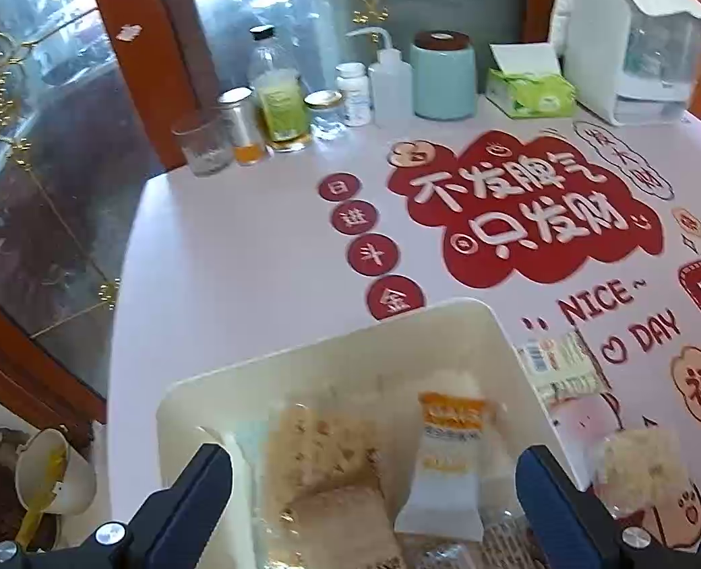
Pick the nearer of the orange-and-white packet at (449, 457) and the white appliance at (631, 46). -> the orange-and-white packet
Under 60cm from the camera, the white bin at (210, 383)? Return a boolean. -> true
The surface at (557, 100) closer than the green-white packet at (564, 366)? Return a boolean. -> false
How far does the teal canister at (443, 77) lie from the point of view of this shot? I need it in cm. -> 55.8cm
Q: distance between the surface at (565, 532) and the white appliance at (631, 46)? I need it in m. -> 0.721m
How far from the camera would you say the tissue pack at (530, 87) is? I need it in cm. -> 56.9cm
